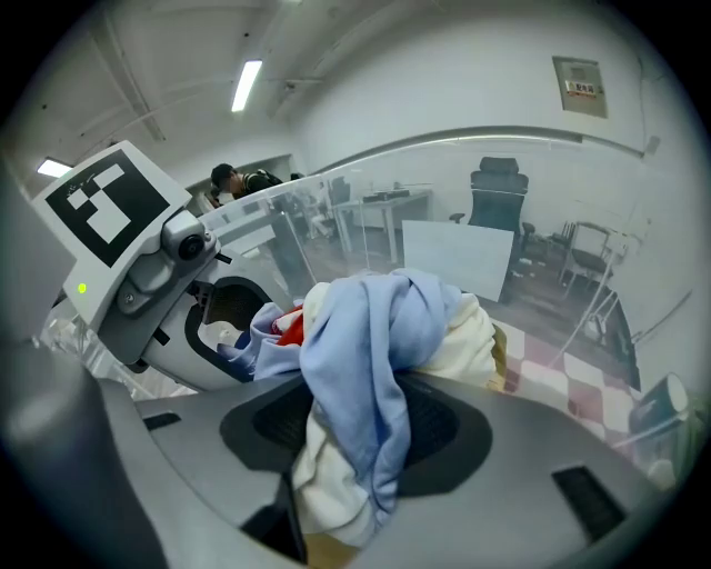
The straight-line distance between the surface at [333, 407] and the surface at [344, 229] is 346 millimetres.
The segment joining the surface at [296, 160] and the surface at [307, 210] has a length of 4684 millimetres.
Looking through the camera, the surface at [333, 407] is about 70 millimetres away.
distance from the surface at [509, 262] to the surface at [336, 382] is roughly 211 millimetres
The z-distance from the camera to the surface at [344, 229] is 360 millimetres.
